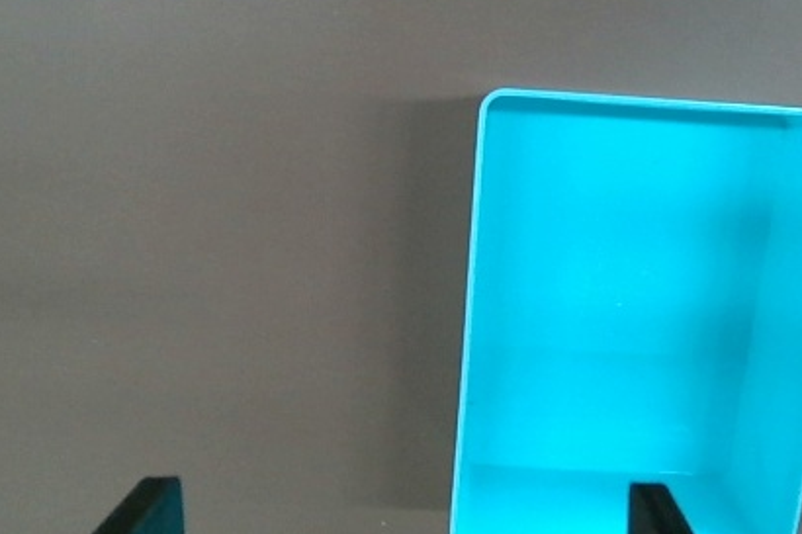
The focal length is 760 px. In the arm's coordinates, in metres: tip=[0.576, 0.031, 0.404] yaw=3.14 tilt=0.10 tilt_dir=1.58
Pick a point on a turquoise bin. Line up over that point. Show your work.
Turquoise bin: pixel (664, 241)
Spot straight below the gripper: (441, 188)
Offset right in the image ≈ 0.167 m
Offset up in the image ≈ -0.043 m
Image right, in the arm's axes = (cos(yaw), sin(yaw)) = (cos(3.14), sin(3.14)) = (-1.000, 0.002)
Image up, in the arm's axes = (-sin(yaw), cos(yaw)) = (-0.002, -1.000)
Move = offset right × image right + offset up × image up = 0.167 × (-1.000, 0.002) + (-0.043) × (-0.002, -1.000) = (-0.167, 0.043) m
New position = tip + move = (0.576, 0.031) + (-0.167, 0.043) = (0.409, 0.074) m
Distance to move = √((-0.167)² + 0.043²) = 0.172 m
Lined up before the move (within 0.02 m)? 0.172 ≥ 0.02, so no
